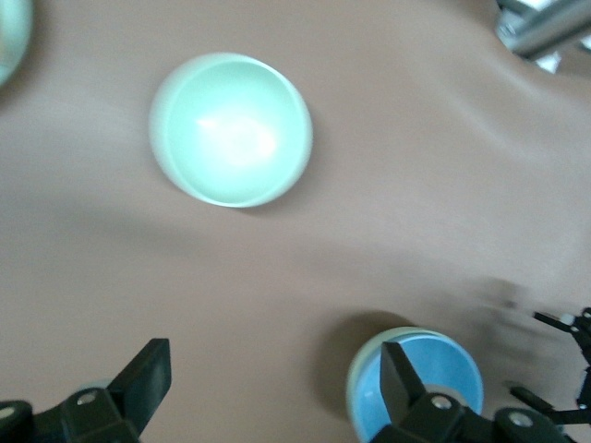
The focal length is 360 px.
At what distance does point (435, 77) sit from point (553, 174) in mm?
184

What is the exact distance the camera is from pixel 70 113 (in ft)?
1.172

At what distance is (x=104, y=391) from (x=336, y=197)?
0.312m

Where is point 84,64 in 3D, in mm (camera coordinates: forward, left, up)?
(355, 214, 162)

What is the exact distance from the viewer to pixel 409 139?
39.6 cm

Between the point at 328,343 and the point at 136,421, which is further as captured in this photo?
the point at 328,343

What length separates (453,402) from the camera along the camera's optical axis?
10.4 centimetres

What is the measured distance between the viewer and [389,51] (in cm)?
38.6

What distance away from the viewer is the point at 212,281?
0.386 meters

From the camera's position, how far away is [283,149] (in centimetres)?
36.1

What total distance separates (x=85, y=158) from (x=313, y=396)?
35.6 centimetres

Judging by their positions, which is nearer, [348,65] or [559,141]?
[348,65]

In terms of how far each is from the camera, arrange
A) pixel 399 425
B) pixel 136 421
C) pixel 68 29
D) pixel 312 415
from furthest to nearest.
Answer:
pixel 312 415 → pixel 68 29 → pixel 136 421 → pixel 399 425

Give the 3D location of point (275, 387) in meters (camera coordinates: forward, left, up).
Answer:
(0.402, 0.026, -0.182)

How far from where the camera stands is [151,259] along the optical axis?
37.7cm

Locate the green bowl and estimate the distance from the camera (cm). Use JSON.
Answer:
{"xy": [354, 392], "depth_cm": 35.0}

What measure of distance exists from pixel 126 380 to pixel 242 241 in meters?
0.271

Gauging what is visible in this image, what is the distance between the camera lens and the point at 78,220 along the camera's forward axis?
1.202ft
